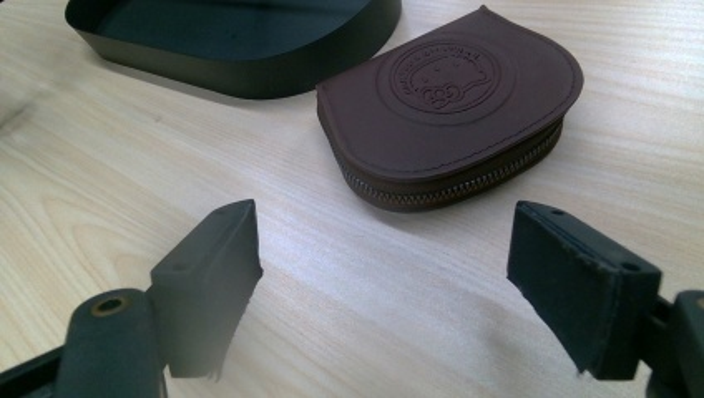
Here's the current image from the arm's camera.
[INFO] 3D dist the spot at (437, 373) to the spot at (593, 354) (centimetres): 6.5
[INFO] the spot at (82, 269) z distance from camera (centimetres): 18.2
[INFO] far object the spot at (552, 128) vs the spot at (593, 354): spot at (552, 128)
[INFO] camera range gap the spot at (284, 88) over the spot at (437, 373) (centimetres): 8.8
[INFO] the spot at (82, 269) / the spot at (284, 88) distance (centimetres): 14.4
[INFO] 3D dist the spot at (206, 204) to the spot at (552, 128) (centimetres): 16.4
